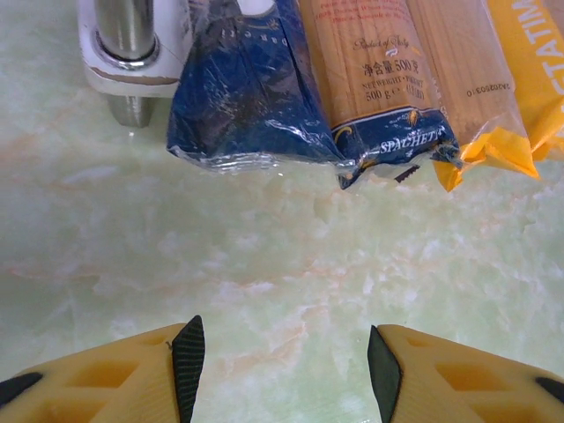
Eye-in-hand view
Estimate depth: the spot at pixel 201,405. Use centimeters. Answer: about 19.2 centimeters
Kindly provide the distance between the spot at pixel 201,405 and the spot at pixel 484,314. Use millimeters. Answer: about 234 millimeters
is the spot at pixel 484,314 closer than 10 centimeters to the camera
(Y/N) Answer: N
